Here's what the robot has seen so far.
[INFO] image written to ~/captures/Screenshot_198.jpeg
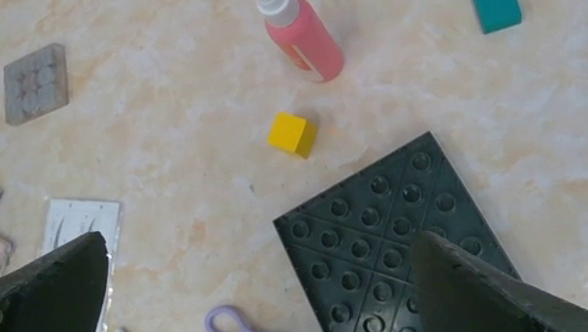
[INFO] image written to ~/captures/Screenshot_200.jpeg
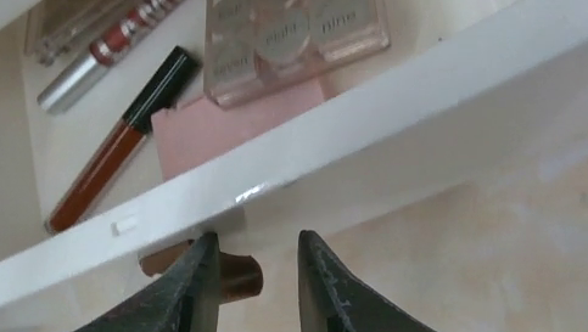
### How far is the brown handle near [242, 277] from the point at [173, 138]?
69 millimeters

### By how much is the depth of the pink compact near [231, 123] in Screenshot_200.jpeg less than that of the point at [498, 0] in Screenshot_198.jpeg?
169 millimeters

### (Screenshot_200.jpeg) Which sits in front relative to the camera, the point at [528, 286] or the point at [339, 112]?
the point at [339, 112]

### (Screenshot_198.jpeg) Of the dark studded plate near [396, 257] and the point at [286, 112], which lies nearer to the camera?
the dark studded plate near [396, 257]

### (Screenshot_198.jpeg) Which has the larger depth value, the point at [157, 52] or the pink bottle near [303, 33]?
the point at [157, 52]

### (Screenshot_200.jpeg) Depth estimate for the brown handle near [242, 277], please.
164 millimeters

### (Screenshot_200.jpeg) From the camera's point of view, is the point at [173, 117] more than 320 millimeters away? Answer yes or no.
no

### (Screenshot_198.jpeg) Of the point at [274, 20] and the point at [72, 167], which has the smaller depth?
the point at [274, 20]

